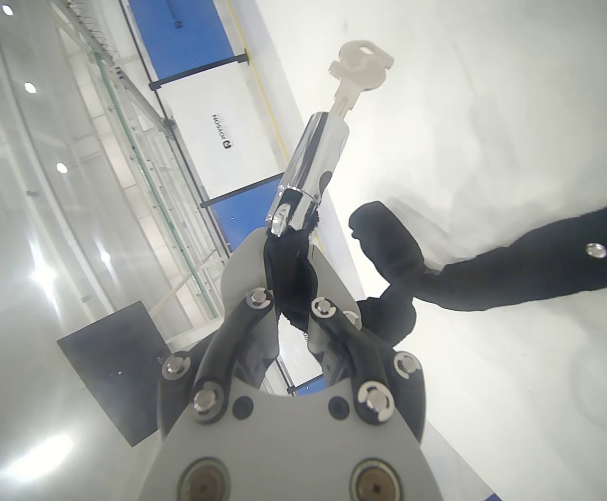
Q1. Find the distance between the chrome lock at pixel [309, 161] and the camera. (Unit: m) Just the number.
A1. 0.101

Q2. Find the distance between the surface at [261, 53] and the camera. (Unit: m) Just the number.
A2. 2.205

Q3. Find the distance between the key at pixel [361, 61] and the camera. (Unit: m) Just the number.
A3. 0.101

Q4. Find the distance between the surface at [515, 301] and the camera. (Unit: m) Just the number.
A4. 0.127

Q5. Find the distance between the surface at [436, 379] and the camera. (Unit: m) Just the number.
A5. 0.279

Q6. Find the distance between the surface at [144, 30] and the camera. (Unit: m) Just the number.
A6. 2.290

